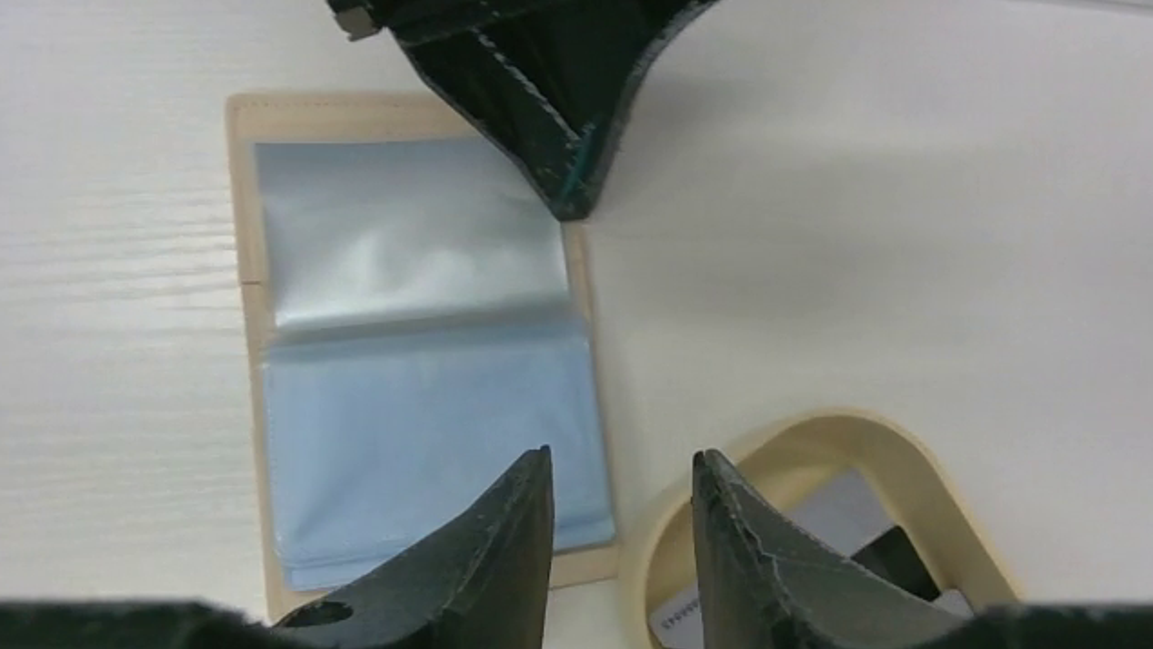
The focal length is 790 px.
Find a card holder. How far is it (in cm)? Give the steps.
Position in the image: (410, 265)
Edges: (250, 356), (592, 327)
Span in the image = sqrt((592 - 250)^2 + (356 - 327)^2) = 343 px
Physical span: about 10.4 cm
Depth = focal length * physical span / span in the image = 790 * 10.4 / 343 = 24.0 cm
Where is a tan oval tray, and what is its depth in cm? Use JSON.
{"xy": [822, 445], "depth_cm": 25.1}
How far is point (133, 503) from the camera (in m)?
0.221
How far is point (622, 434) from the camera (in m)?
0.253
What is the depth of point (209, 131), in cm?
24.1
